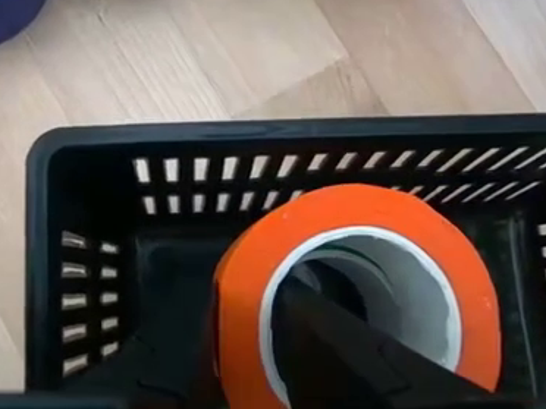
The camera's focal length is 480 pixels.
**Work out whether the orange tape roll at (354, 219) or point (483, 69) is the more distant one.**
point (483, 69)

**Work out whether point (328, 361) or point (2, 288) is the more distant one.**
point (2, 288)

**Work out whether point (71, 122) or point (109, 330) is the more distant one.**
point (71, 122)

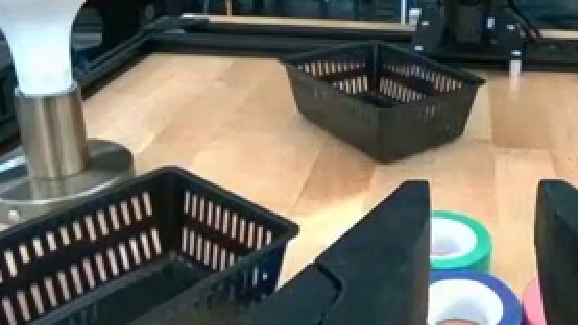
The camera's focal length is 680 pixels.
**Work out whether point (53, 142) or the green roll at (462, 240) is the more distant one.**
point (53, 142)

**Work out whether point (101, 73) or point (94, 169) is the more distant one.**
point (101, 73)

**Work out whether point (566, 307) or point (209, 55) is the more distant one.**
point (209, 55)

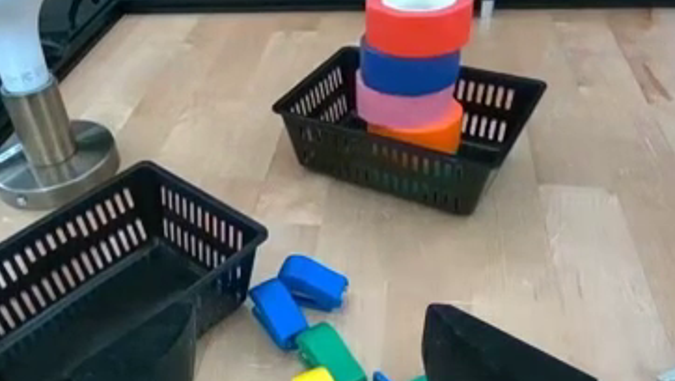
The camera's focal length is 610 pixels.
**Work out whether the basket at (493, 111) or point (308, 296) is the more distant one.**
the basket at (493, 111)

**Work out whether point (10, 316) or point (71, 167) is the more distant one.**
point (71, 167)

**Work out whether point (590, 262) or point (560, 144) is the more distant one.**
point (560, 144)

